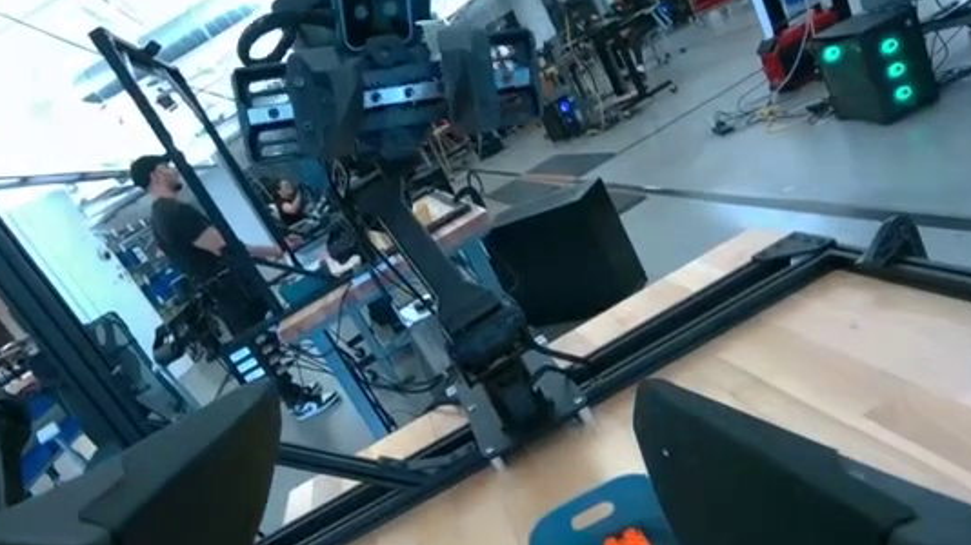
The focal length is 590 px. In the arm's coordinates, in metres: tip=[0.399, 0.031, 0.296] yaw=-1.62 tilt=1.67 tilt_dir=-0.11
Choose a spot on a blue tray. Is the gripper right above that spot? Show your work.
Blue tray: at (568, 535)
Where the gripper would land: below the image
Error right in the image ≈ -0.026 m
Error up in the image ≈ 0.276 m
Image right, in the arm's axes = (cos(yaw), sin(yaw)) = (cos(-1.62), sin(-1.62)) = (-0.049, -0.999)
Image up, in the arm's axes = (-sin(yaw), cos(yaw)) = (0.999, -0.049)
Move = error right × image right + error up × image up = -0.026 × (-0.049, -0.999) + 0.276 × (0.999, -0.049) = (0.277, 0.012) m
New position = tip + move = (0.399, 0.031) + (0.277, 0.012) = (0.676, 0.043) m
Length of the move = √(0.277² + 0.012²) = 0.277 m
Lined up (within 0.02 m)? 0.277 ≥ 0.02, so no
